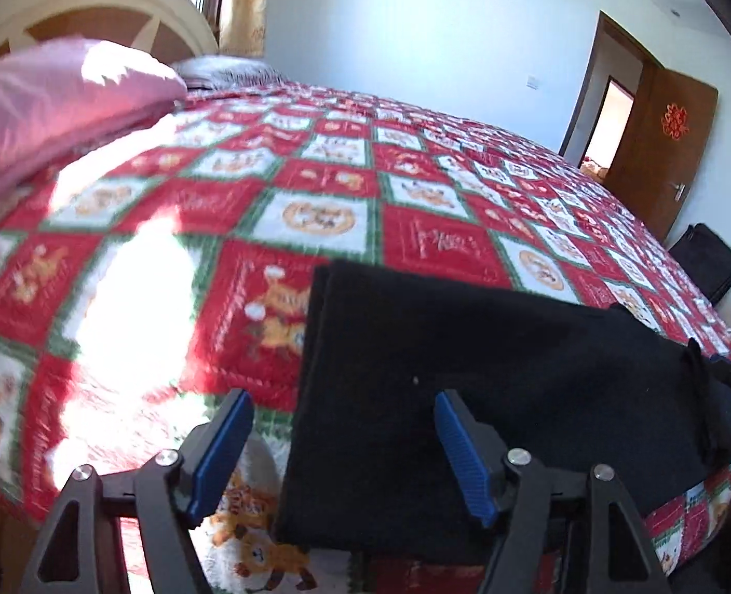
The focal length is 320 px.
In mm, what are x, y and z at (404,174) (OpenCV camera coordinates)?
(47, -141, 346)

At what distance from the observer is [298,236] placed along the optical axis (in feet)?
0.644

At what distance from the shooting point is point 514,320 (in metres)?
0.151

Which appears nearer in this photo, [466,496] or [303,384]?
[466,496]

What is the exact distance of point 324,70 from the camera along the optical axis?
5.888 ft

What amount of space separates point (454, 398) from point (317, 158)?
1.015 feet

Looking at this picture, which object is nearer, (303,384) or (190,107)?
(303,384)

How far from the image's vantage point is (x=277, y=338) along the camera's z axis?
5.55 inches

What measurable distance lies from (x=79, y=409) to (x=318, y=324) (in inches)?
4.91

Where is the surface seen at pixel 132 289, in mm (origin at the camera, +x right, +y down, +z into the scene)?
(-127, -5, 140)

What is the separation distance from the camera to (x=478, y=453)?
75 mm

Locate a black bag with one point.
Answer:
[706, 262]

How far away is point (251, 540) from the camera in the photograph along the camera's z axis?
0.086m

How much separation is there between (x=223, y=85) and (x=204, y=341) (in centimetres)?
102.1

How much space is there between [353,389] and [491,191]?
1.257 ft

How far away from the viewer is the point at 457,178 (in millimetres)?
393

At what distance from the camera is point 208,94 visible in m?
0.641

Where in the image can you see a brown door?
(659, 145)

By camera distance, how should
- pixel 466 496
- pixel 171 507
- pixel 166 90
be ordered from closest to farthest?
pixel 171 507, pixel 466 496, pixel 166 90
